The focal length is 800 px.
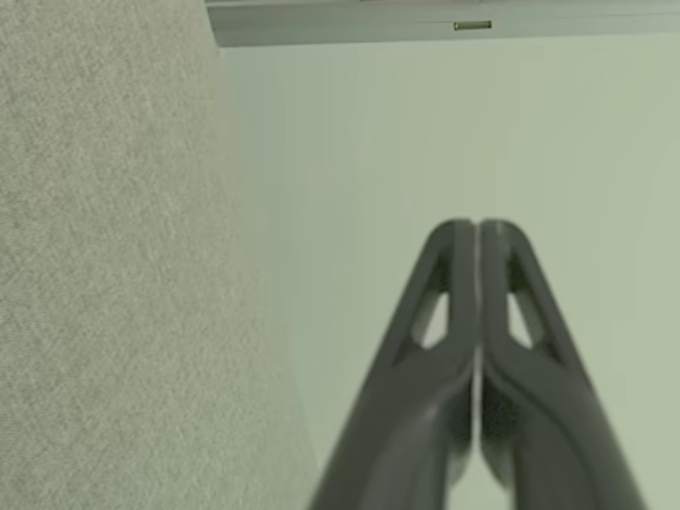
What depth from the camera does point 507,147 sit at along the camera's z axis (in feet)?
2.567

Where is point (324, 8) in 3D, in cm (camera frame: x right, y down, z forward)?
(-1.2, -23.1, 73.1)

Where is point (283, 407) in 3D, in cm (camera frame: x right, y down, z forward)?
(-3.1, 9.0, 49.4)

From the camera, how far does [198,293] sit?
0.368 metres

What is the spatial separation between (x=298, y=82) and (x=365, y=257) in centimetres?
21.9

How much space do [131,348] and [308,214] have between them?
570 millimetres

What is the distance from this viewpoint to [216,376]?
0.385 meters

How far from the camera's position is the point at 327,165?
832mm

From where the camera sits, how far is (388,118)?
787 millimetres

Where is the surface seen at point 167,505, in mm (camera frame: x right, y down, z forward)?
(-67, 99, 335)

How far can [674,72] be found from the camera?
2.313 feet

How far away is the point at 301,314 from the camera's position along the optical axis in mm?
961

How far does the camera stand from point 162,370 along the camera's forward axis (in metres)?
0.333

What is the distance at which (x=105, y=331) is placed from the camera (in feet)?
0.959

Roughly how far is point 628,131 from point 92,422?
62.2cm
